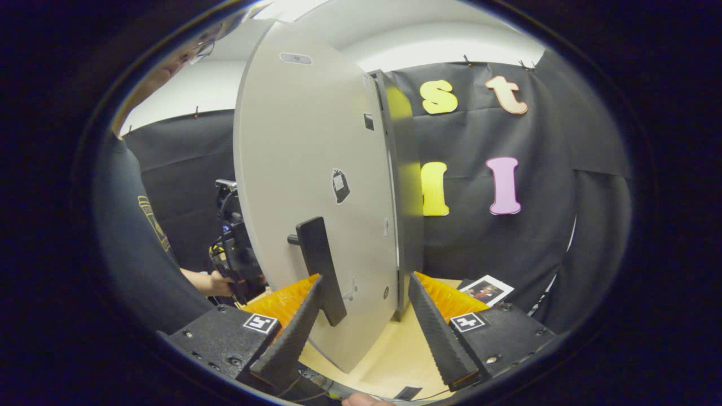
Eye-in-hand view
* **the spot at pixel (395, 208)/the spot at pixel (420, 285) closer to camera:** the spot at pixel (420, 285)
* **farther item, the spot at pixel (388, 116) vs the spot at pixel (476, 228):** the spot at pixel (476, 228)
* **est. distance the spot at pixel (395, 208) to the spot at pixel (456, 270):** 63.9 cm
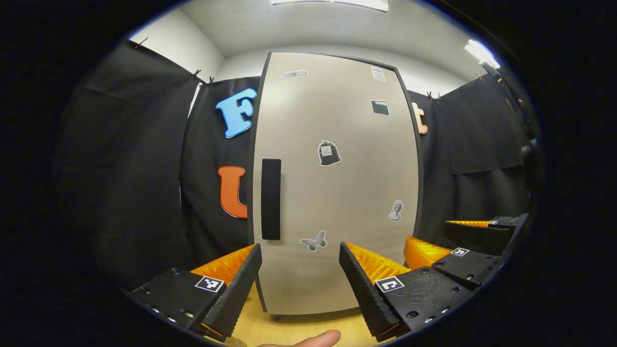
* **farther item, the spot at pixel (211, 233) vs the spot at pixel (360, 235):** the spot at pixel (211, 233)
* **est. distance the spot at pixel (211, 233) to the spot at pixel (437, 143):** 147.0 cm
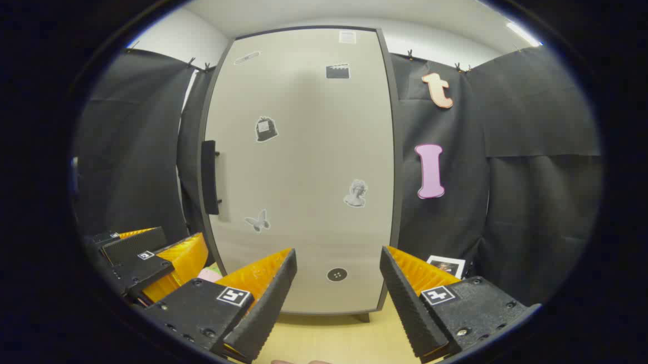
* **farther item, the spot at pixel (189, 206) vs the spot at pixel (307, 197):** the spot at pixel (189, 206)
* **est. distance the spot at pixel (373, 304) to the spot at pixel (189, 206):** 98.9 cm
